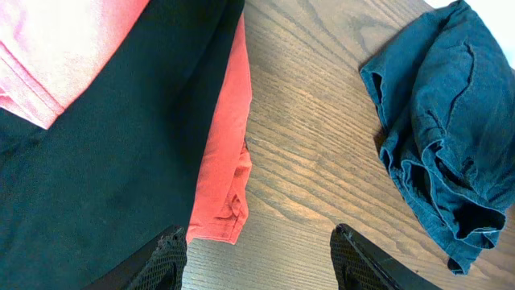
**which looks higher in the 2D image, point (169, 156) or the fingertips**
Point (169, 156)

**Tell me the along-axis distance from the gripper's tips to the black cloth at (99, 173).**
9.7cm

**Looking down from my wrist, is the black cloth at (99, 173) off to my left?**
Yes

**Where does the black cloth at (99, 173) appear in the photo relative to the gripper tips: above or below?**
Above

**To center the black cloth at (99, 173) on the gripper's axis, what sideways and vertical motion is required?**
Left by 12.1cm, then down by 3.4cm

